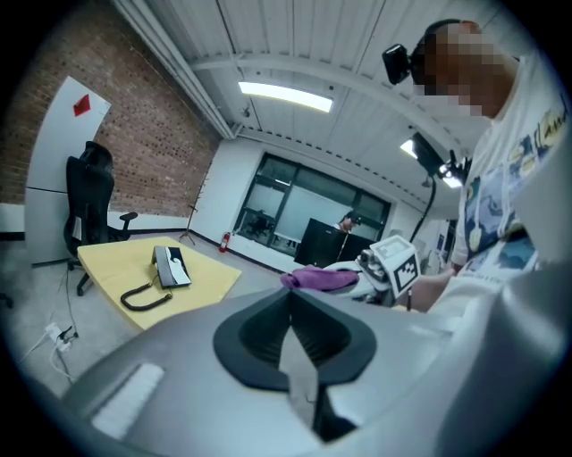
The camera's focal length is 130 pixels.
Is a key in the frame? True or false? False
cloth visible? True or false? True
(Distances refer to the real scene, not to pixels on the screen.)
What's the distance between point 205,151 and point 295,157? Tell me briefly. They're about 1.98 m apart.
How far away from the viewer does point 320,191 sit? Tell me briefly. Looks like 3.07 m.
